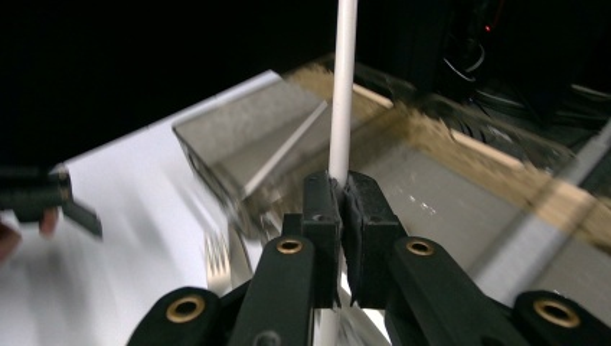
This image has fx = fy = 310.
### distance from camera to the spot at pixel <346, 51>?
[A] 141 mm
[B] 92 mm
[B]

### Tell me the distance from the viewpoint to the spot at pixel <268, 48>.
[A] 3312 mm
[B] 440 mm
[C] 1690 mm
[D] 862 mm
[D]

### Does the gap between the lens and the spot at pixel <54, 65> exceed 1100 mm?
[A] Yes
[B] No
[B]

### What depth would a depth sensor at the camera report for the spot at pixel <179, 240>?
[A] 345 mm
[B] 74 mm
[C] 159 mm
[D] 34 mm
[A]

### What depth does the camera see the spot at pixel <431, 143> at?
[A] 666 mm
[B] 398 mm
[B]

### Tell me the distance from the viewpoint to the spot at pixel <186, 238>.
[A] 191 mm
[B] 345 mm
[B]

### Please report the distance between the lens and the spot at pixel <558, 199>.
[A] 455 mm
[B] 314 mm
[B]

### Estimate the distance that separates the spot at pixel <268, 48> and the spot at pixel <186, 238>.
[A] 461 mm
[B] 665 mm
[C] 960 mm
[B]

